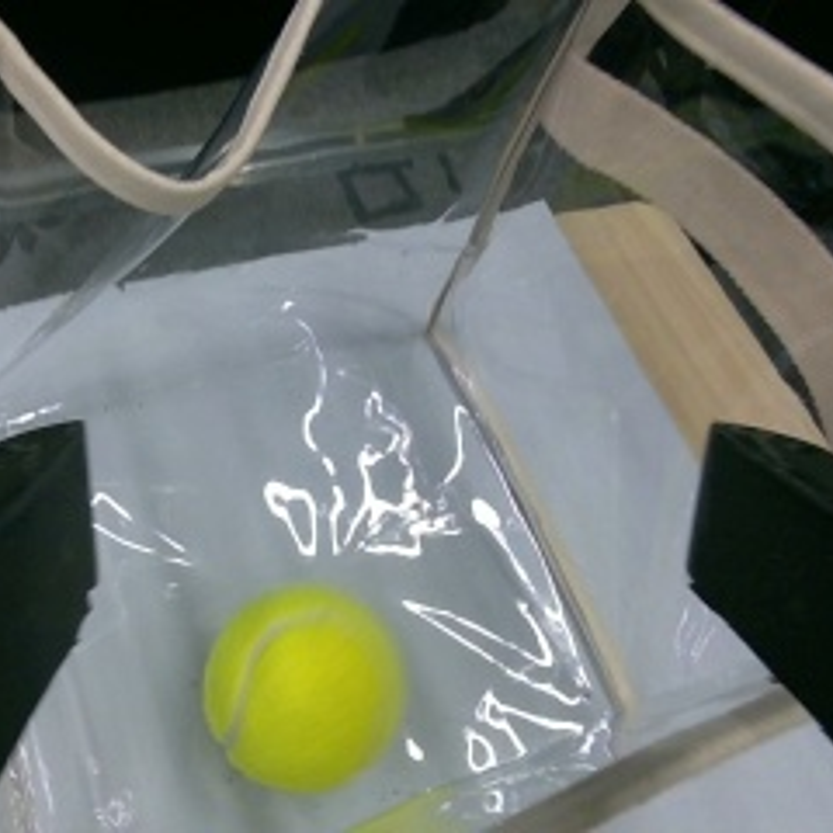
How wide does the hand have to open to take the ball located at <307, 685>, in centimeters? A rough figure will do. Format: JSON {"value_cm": 7}
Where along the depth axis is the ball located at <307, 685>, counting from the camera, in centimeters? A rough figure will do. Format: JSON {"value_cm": 25}
